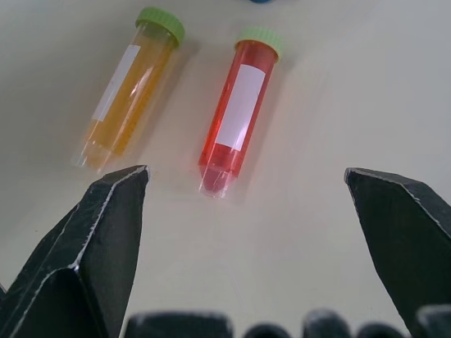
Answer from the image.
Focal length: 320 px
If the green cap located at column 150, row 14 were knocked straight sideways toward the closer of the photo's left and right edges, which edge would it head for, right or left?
left
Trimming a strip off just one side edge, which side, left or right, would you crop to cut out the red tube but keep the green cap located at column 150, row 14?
right
